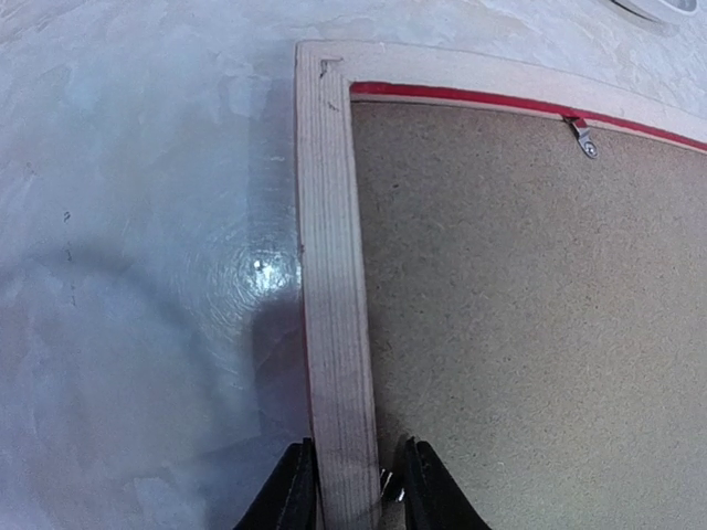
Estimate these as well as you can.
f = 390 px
Q: Estimate, in the real 3D scene, the distance from point (225, 96) to point (523, 350).
A: 4.8 in.
Q: What distance is point (384, 320) from the camera at?
A: 4.0 in.
Q: What's the camera depth reading for point (314, 289)?
A: 3.6 in.
Q: I'd like to know the distance between point (114, 454) and point (384, 320).
A: 3.6 in.
Q: please estimate depth for point (225, 96)
A: 4.5 in.
Q: How far into the scene is point (523, 350), counting from the camera?
A: 4.2 in.
